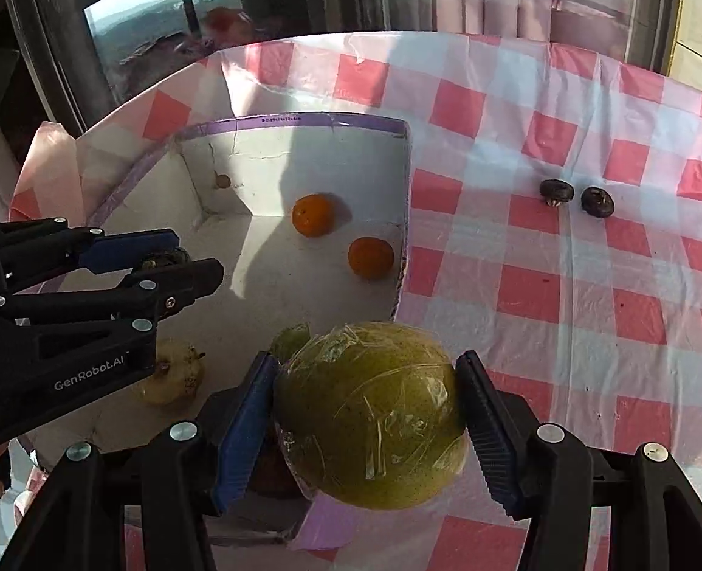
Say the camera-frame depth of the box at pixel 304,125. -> around 31.6 cm
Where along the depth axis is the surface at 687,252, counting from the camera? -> around 29.7 cm
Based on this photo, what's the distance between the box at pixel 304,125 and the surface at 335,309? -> around 16.7 cm
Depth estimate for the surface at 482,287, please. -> around 31.1 cm
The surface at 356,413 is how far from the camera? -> around 9.2 cm
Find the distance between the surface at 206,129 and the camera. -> around 32.9 cm
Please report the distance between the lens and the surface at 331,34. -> around 33.9 cm
